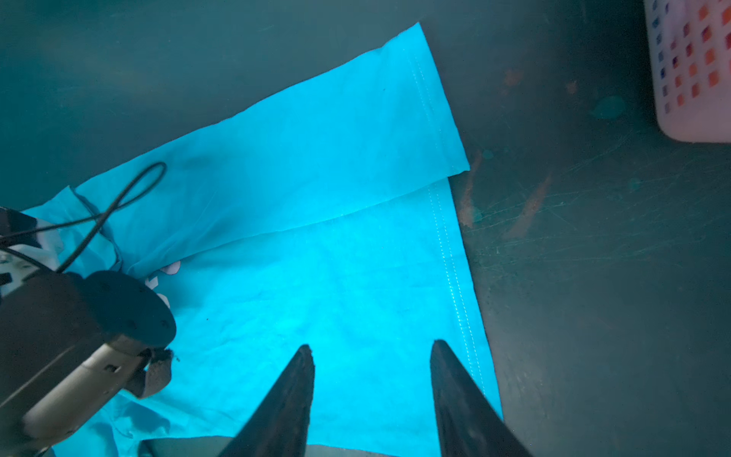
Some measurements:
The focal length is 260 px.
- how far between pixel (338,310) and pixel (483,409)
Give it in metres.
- 0.178 metres
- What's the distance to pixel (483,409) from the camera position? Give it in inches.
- 2.5 inches
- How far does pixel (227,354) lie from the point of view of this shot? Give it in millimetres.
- 259 millimetres
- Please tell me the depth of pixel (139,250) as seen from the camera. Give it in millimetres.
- 287 millimetres
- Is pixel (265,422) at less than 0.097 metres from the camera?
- yes
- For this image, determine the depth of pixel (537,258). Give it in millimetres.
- 195 millimetres
